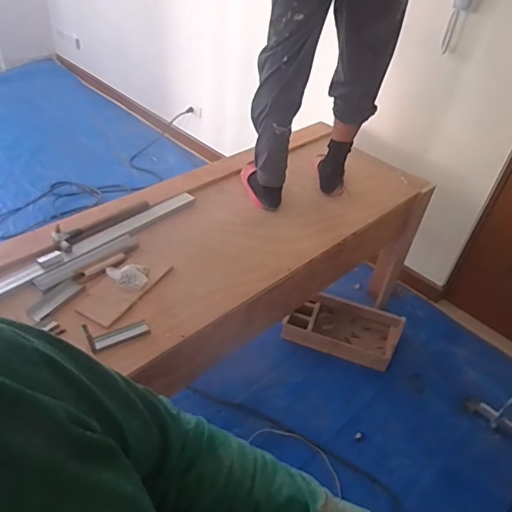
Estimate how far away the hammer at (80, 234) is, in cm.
136.7
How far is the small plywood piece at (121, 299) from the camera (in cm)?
120.0
